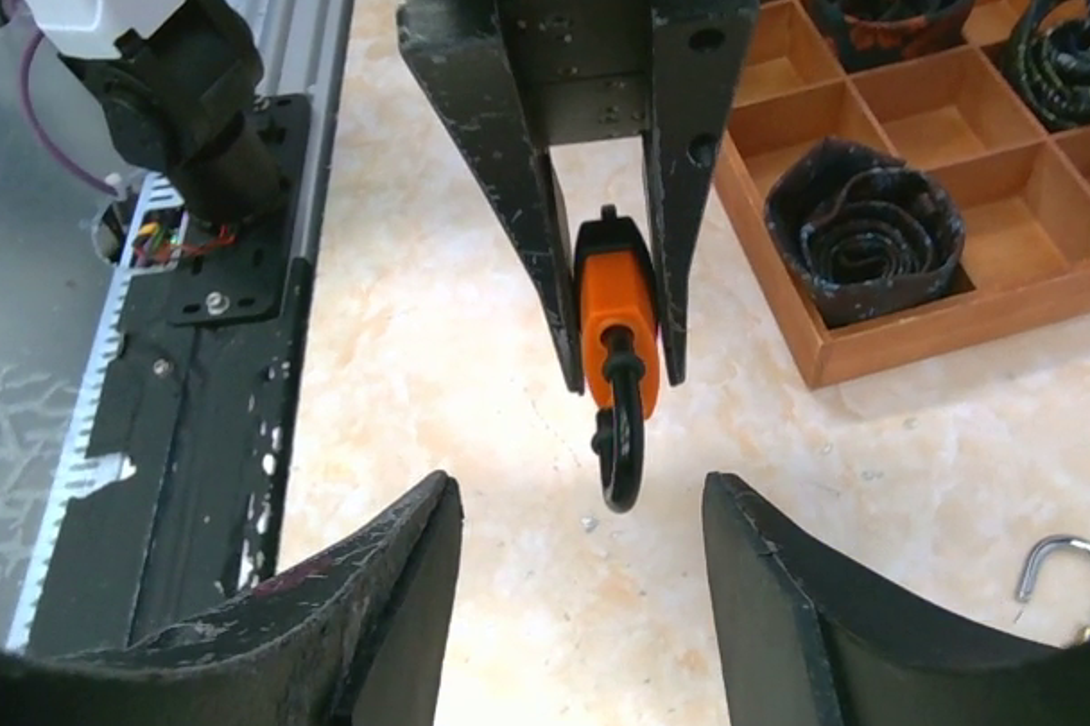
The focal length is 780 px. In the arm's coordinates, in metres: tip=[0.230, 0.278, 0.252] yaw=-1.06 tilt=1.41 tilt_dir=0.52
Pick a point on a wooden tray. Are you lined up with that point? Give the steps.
Wooden tray: pixel (1042, 189)
Going straight down, the gripper lands at: (628, 695)
Error right in the image ≈ 0.247 m
Error up in the image ≈ 0.265 m
Image right, in the arm's axes = (cos(yaw), sin(yaw)) = (cos(-1.06), sin(-1.06)) = (0.489, -0.872)
Image up, in the arm's axes = (-sin(yaw), cos(yaw)) = (0.872, 0.489)
Move = error right × image right + error up × image up = 0.247 × (0.489, -0.872) + 0.265 × (0.872, 0.489) = (0.352, -0.086) m
New position = tip + move = (0.230, 0.278) + (0.352, -0.086) = (0.582, 0.192) m
Distance to move = √(0.352² + (-0.086)²) = 0.362 m
Lined up (within 0.02 m)? 0.362 ≥ 0.02, so no
